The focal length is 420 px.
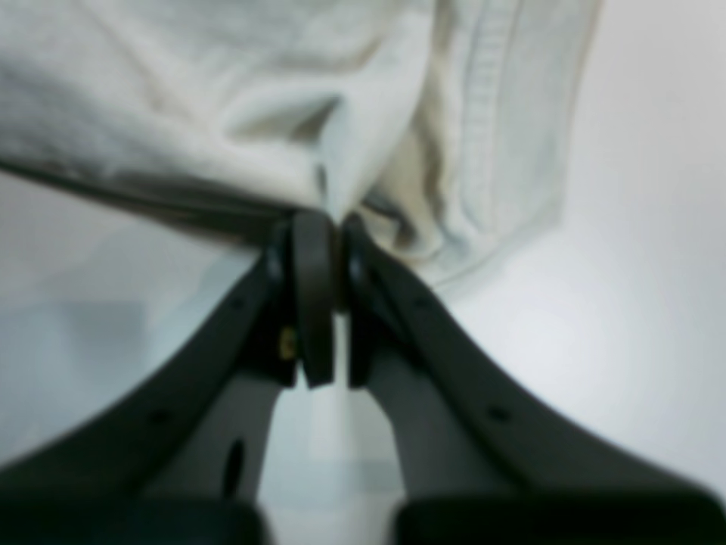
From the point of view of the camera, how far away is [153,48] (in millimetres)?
101

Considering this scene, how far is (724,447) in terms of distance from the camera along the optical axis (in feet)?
0.507

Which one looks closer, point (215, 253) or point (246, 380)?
point (246, 380)

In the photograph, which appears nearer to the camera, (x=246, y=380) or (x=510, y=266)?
(x=246, y=380)

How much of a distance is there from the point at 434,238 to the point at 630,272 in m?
0.065

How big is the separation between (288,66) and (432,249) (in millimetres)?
63

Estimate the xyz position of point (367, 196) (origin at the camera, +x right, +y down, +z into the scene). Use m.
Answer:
(0.001, -0.022, 0.118)

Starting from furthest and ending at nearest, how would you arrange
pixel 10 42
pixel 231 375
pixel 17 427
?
pixel 17 427 → pixel 10 42 → pixel 231 375

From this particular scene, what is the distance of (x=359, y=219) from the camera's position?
114 millimetres

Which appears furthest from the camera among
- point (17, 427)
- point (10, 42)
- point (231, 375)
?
point (17, 427)

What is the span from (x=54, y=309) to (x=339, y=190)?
0.324 ft

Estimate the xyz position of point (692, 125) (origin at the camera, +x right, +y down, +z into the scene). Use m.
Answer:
(0.094, -0.042, 0.125)

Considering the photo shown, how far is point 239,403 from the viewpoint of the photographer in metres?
0.069

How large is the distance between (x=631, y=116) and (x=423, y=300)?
90 millimetres

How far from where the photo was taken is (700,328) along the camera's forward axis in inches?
5.61

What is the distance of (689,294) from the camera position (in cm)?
13.9

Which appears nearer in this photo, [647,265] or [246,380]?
[246,380]

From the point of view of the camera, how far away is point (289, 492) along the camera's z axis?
14.9 cm

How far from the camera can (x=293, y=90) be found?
106mm

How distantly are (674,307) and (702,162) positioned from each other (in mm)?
45

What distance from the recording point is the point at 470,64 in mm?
110

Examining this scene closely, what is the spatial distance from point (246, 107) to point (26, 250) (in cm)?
8.3

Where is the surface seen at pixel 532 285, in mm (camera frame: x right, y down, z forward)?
(53, 4, 135)
